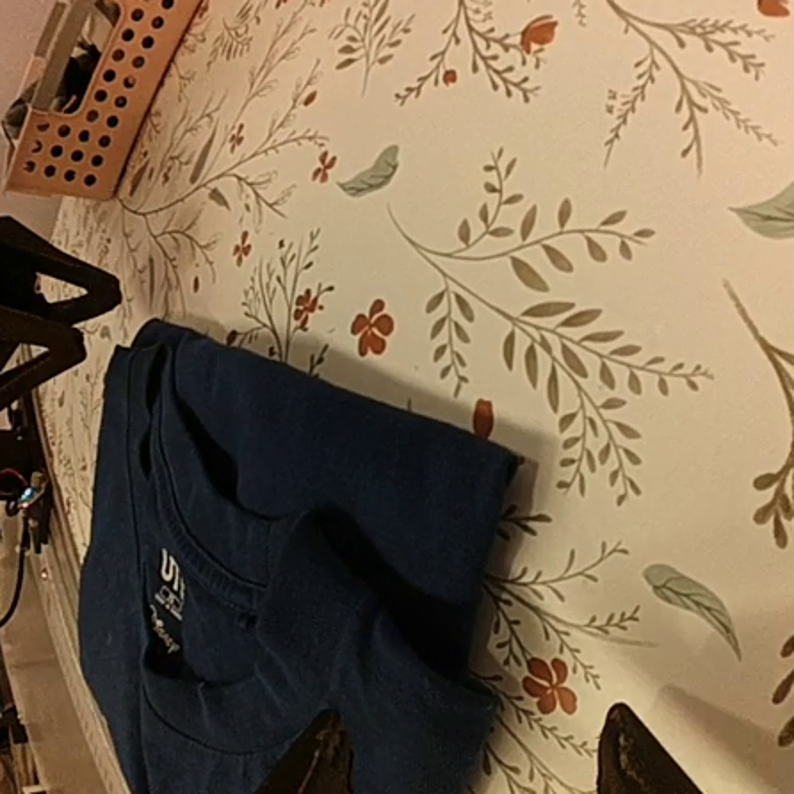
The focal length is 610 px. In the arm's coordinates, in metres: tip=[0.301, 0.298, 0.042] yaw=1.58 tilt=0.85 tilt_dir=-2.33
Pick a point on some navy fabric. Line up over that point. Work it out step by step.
Navy fabric: at (283, 588)
Going straight down, the gripper lands at: (576, 681)
Offset right in the image ≈ -0.060 m
Offset up in the image ≈ 0.019 m
Image right, in the arm's axes = (cos(yaw), sin(yaw)) = (cos(1.58), sin(1.58)) = (-0.009, 1.000)
Image up, in the arm's axes = (-sin(yaw), cos(yaw)) = (-1.000, -0.009)
Move = offset right × image right + offset up × image up = -0.060 × (-0.009, 1.000) + 0.019 × (-1.000, -0.009) = (-0.018, -0.060) m
New position = tip + move = (0.301, 0.298) + (-0.018, -0.060) = (0.283, 0.238) m
Distance to move = √((-0.018)² + (-0.060)²) = 0.063 m
Lined up to begin with (within 0.02 m)? 0.063 ≥ 0.02, so no
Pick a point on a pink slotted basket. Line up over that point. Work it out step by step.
Pink slotted basket: at (97, 88)
Going straight down, the gripper lands at: (576, 681)
Offset right in the image ≈ -0.292 m
Offset up in the image ≈ 0.297 m
Image right, in the arm's axes = (cos(yaw), sin(yaw)) = (cos(1.58), sin(1.58)) = (-0.009, 1.000)
Image up, in the arm's axes = (-sin(yaw), cos(yaw)) = (-1.000, -0.009)
Move = offset right × image right + offset up × image up = -0.292 × (-0.009, 1.000) + 0.297 × (-1.000, -0.009) = (-0.294, -0.295) m
New position = tip + move = (0.301, 0.298) + (-0.294, -0.295) = (0.007, 0.003) m
Distance to move = √((-0.294)² + (-0.295)²) = 0.416 m
Lined up to begin with (within 0.02 m)? 0.416 ≥ 0.02, so no
